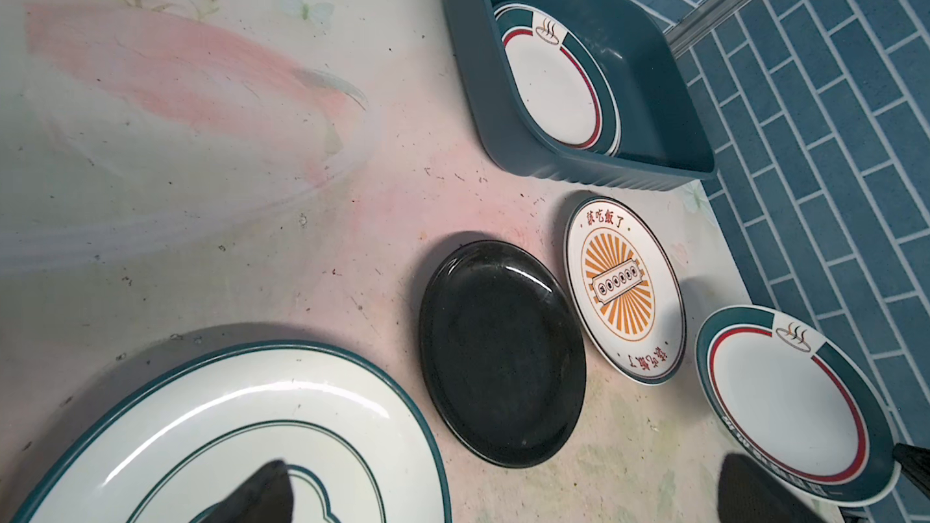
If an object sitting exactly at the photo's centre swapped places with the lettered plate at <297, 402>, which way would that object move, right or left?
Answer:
left
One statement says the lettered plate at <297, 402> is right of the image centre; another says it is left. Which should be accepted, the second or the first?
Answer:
the second
